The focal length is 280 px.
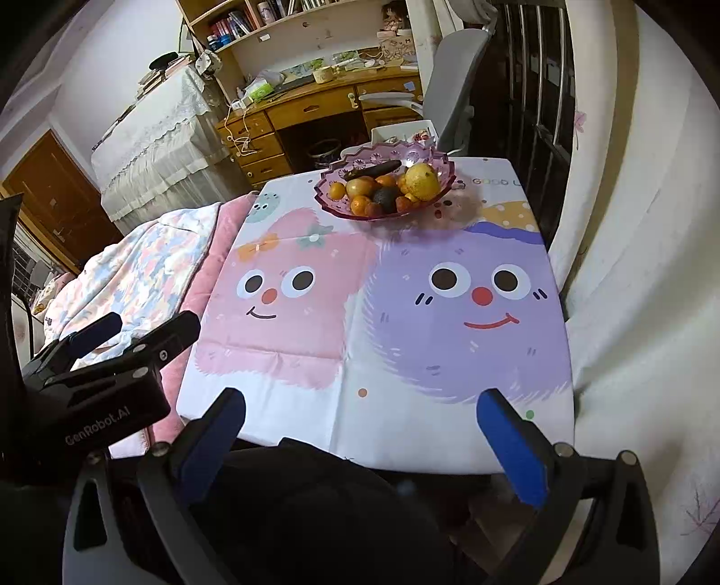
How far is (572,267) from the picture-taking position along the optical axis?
1.073 feet

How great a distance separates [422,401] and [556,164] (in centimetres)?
61.9

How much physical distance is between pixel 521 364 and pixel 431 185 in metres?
0.31

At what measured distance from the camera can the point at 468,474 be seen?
0.920 feet

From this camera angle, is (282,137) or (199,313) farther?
(282,137)

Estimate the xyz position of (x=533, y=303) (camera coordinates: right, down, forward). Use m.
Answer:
(0.260, -0.010, 0.360)

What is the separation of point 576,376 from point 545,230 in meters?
0.52

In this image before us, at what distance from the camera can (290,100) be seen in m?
1.05

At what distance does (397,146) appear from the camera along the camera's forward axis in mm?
539

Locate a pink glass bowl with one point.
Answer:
[325, 191]

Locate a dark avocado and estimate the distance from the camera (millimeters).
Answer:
(386, 197), 459 millimeters

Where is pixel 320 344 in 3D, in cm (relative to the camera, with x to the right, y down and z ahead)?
(-6.3, 5.2, 41.6)

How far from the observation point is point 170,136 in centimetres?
115.4

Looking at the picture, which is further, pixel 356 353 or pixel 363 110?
pixel 363 110

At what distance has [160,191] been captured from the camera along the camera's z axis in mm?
1403

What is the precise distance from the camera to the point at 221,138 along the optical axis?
1.30 m

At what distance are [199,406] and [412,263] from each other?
45.4 cm

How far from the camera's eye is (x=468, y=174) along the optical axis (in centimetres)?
52.9

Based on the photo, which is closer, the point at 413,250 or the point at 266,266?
the point at 413,250

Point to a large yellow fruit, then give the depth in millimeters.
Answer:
(422, 181), 407 millimeters
